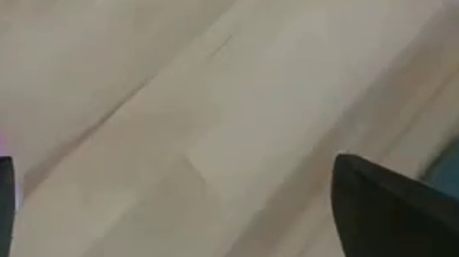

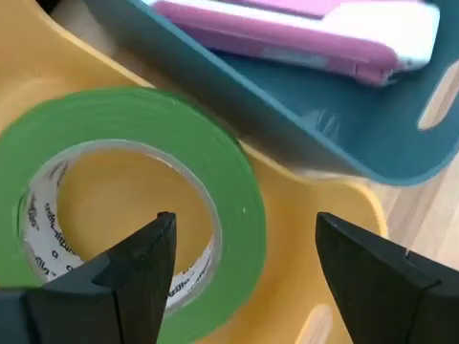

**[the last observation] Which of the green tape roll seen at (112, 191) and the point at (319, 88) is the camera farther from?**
The point at (319, 88)

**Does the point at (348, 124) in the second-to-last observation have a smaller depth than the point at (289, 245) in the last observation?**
Nope

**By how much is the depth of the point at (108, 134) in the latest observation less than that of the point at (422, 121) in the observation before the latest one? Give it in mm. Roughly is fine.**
320 millimeters

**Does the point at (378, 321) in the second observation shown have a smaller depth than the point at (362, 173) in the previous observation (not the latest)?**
Yep

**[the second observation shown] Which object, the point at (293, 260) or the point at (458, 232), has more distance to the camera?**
The point at (458, 232)

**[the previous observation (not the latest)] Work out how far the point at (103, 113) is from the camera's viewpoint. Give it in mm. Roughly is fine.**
~273 millimeters

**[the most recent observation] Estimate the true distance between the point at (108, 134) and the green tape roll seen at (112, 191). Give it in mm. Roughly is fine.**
~61 millimeters

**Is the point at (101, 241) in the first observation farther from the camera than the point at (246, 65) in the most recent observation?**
Yep

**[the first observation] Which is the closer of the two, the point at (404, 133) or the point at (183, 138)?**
The point at (183, 138)

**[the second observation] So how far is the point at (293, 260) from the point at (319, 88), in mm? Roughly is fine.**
~111 millimeters

